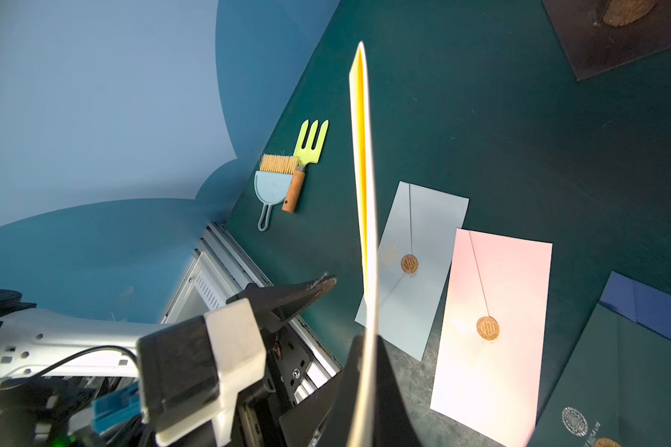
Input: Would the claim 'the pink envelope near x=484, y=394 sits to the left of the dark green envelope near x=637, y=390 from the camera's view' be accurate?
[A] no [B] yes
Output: [B] yes
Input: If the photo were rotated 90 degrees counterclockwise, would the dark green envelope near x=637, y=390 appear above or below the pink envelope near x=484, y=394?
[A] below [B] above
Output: [B] above
